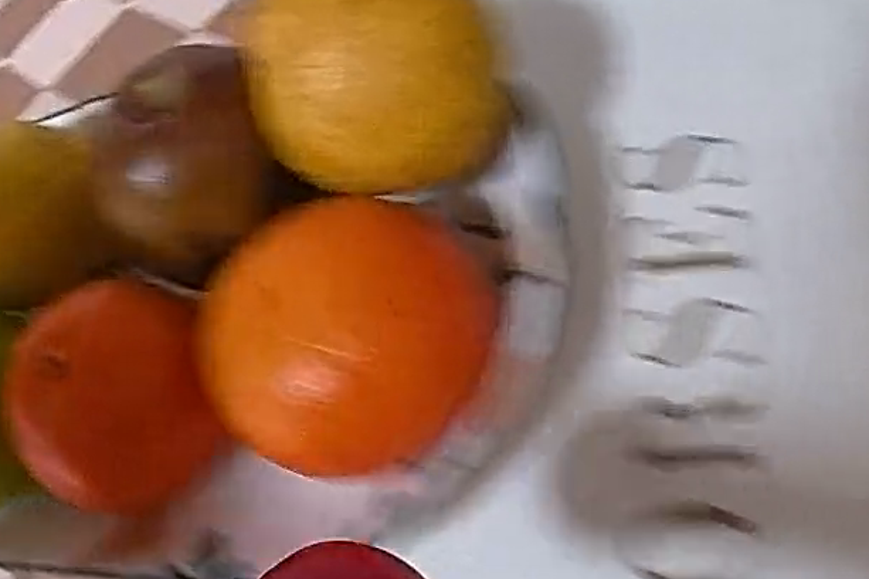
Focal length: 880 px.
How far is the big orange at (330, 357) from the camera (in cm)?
18.8
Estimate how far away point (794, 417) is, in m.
0.179
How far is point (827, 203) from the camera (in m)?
0.185
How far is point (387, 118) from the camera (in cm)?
17.4
